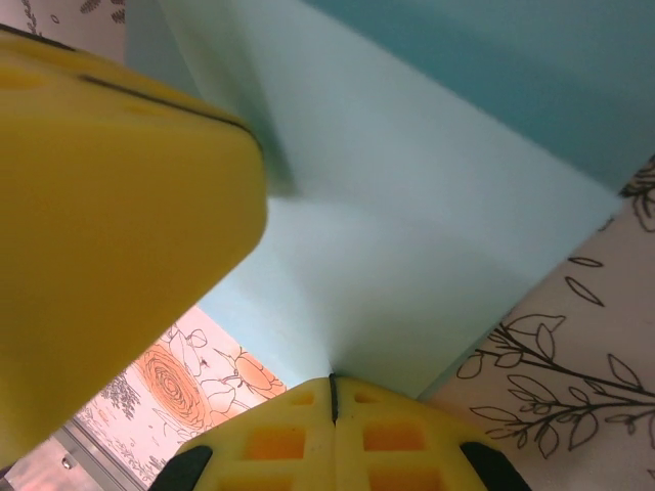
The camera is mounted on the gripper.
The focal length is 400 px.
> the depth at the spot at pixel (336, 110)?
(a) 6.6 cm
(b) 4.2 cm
(a) 6.6 cm
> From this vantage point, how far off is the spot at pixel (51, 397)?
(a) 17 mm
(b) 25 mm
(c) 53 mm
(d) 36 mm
(d) 36 mm
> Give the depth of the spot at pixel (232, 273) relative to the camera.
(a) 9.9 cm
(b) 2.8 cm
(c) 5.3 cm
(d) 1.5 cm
(a) 9.9 cm
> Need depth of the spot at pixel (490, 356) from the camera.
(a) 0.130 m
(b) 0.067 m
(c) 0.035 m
(b) 0.067 m
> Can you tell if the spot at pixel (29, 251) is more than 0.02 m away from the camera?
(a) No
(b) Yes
(b) Yes
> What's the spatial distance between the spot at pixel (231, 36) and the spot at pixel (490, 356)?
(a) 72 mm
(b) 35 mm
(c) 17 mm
(a) 72 mm
